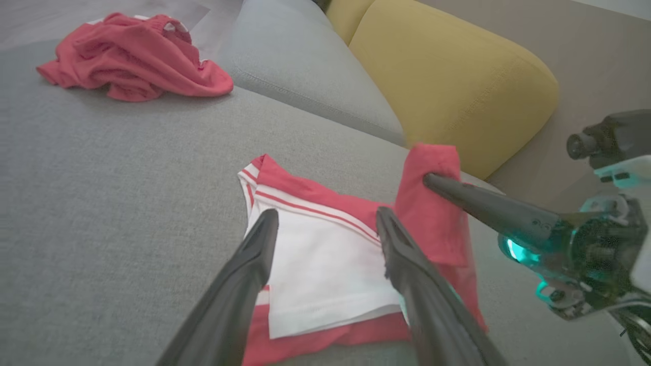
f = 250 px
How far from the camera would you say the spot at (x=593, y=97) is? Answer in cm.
Its depth is about 65.1 centimetres.

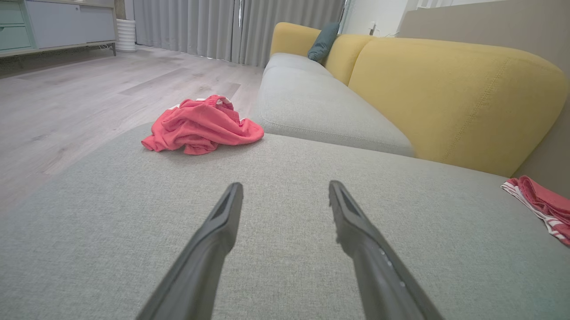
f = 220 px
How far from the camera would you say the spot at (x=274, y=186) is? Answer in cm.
Its depth is about 30.7 centimetres.

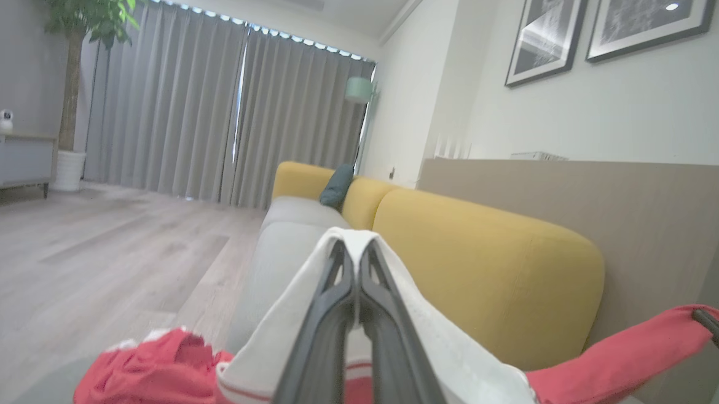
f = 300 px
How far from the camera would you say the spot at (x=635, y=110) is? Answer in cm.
Its depth is about 108.2 centimetres.

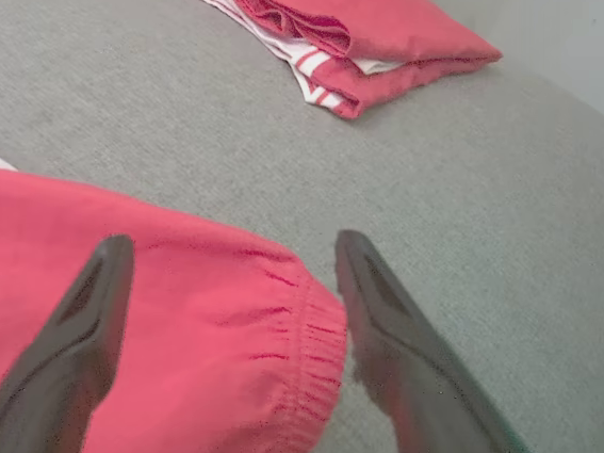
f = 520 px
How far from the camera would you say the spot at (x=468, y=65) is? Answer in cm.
Its depth is about 42.9 centimetres.

